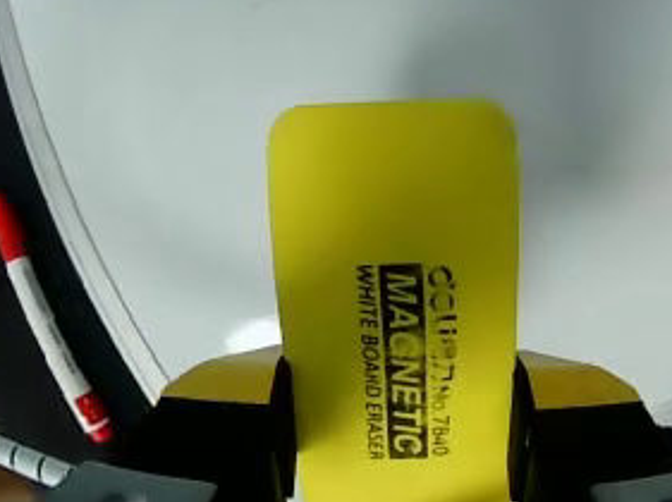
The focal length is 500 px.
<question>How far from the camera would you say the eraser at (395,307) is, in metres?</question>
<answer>0.091 m</answer>
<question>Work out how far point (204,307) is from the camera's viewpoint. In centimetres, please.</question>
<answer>22.5 cm</answer>
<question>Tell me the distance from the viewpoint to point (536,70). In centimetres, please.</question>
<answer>18.8 cm</answer>
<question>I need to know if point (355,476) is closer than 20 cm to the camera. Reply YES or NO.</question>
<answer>YES</answer>
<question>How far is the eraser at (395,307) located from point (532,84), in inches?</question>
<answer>5.7 in</answer>
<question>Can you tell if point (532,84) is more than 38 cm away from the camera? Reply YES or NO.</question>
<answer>NO</answer>
